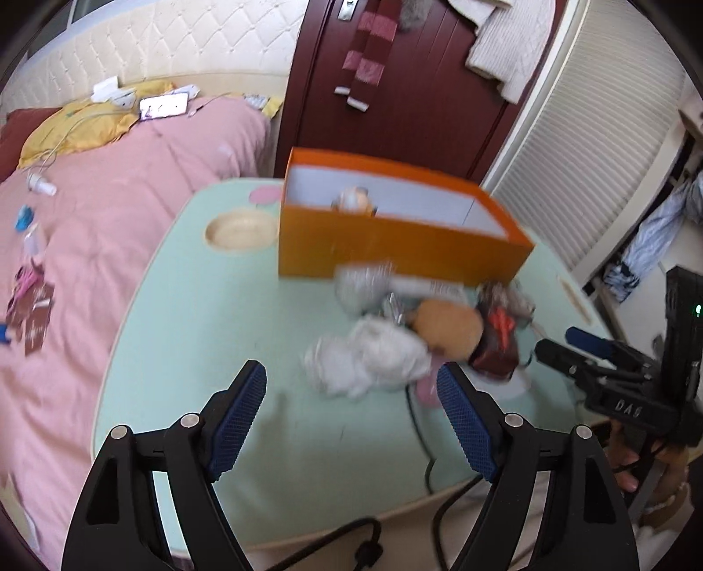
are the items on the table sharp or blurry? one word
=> Blurry
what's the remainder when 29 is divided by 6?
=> 5
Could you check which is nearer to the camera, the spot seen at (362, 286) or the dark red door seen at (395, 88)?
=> The spot seen at (362, 286).
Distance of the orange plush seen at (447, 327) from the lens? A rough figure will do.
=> 18 centimetres.
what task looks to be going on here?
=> It looks like small items on the table are being picked up and put into the open box.
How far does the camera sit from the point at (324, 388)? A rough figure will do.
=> 16 centimetres.
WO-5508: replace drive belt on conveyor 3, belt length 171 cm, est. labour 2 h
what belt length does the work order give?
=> The work order gives a belt length of 171 cm.
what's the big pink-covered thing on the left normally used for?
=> Sleeping or resting
